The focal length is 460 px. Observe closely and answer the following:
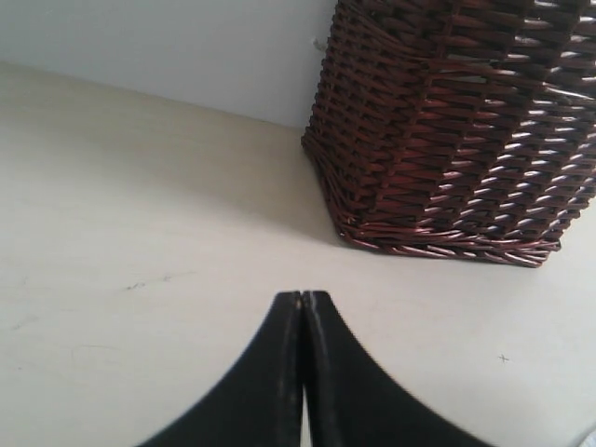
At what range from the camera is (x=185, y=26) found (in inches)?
23.33

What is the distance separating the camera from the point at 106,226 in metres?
0.40

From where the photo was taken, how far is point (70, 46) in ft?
1.95

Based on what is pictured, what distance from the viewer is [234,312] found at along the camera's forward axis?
35.8 cm

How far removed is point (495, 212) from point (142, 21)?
1.571 ft

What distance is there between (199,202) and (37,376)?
22.3 cm

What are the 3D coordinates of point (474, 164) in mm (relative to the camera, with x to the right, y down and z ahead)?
(162, -35, 419)

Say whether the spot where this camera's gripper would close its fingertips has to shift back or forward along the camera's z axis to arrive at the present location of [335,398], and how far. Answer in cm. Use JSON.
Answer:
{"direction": "back", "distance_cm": 4.9}

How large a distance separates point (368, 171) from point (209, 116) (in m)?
0.30

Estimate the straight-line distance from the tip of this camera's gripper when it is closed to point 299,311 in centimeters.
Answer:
1.9

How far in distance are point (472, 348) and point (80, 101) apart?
51.5cm

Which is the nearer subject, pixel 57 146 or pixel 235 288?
pixel 235 288

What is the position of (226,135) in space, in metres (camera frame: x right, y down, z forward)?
(-0.092, -0.089, 0.604)

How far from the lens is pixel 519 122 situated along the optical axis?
39.5 centimetres

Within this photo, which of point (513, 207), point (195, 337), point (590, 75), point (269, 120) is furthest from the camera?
point (269, 120)

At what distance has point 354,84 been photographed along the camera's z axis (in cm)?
45.8

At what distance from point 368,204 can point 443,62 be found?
14.7 cm

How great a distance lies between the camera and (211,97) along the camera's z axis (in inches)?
25.64

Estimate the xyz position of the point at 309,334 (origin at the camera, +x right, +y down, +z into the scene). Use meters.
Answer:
(0.003, 0.027, 0.093)

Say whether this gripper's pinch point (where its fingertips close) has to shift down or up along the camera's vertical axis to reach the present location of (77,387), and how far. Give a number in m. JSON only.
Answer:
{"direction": "down", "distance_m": 0.079}

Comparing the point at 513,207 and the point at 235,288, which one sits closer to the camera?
the point at 235,288

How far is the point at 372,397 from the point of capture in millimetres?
70

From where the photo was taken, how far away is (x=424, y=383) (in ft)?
1.15

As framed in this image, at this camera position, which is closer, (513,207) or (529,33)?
(529,33)

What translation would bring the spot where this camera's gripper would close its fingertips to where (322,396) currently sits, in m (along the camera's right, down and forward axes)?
(0.002, -0.002, -0.048)

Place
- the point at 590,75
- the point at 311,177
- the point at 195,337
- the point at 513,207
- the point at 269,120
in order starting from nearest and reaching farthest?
1. the point at 195,337
2. the point at 590,75
3. the point at 513,207
4. the point at 311,177
5. the point at 269,120

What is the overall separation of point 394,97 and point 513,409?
264mm
